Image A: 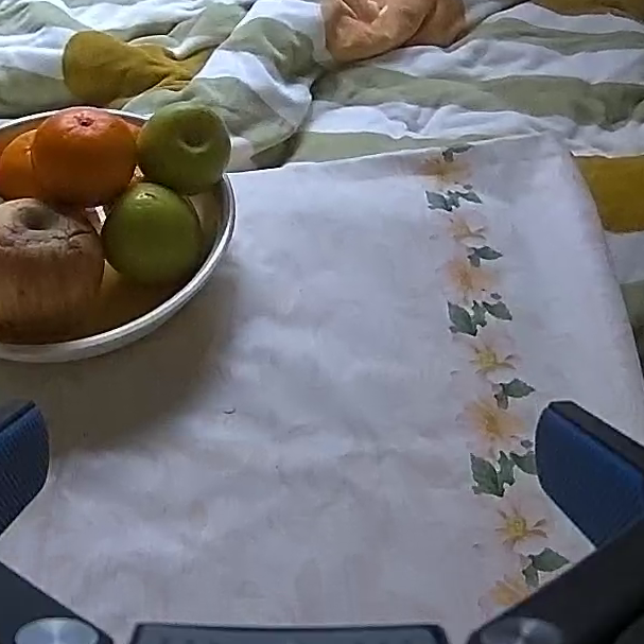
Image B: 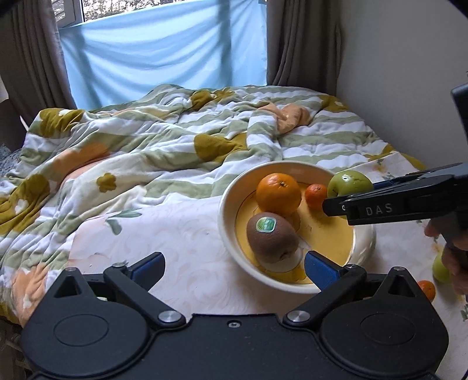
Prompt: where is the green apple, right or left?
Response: right

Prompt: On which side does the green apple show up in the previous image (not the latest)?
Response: left

